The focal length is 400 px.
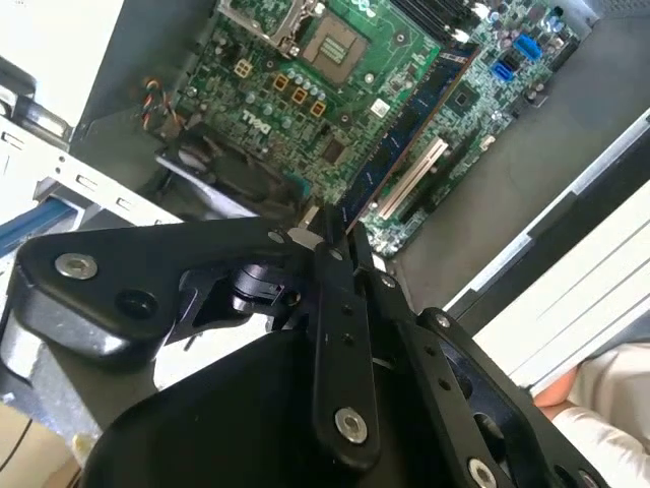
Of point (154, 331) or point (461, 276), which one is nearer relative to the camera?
point (154, 331)

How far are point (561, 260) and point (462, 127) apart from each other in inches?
6.42

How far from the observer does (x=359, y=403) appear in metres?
0.07

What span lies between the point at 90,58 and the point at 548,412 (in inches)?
31.42

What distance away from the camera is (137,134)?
0.28 meters

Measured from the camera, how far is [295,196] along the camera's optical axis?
29.9cm

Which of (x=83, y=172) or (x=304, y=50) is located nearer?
(x=83, y=172)

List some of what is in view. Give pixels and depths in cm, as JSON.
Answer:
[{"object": "ram", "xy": [406, 132], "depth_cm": 14.4}, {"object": "pale sleeve", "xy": [608, 392], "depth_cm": 72.8}]

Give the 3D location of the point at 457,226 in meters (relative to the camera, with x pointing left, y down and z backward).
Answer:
(-0.113, -0.015, -0.340)

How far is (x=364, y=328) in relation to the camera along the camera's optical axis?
0.09 meters

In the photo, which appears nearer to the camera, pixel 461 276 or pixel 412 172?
pixel 461 276

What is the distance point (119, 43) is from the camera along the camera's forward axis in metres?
0.20

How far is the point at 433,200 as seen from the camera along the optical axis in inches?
14.91

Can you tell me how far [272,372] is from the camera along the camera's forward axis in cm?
7.6

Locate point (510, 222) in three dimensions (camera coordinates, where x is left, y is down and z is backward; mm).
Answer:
(-131, -15, -282)

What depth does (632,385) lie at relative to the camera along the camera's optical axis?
70.5 centimetres

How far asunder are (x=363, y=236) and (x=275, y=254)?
0.05 meters

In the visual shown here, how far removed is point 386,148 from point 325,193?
0.23 meters
